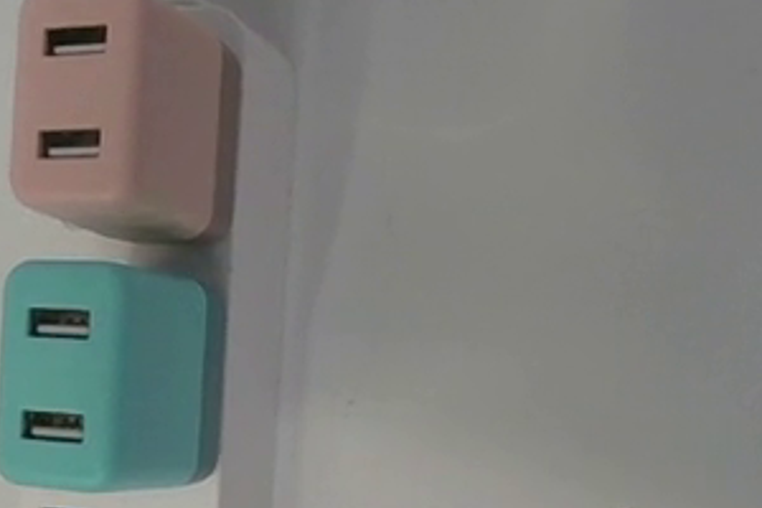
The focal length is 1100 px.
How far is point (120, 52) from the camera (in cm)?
18.6
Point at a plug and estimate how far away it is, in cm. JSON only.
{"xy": [125, 69], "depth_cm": 18.5}
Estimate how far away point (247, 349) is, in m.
0.237
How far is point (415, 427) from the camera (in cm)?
24.6
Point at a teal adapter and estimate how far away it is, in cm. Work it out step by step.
Location: (110, 361)
Opposite edges: (102, 490), (114, 262)
Size in the image = √((114 - 102)² + (490 - 262)²) = 228 px
Real size ≈ 3.9 cm
Depth = focal length × real size / size in the image = 1100 × 3.9 / 228 = 18.8 cm
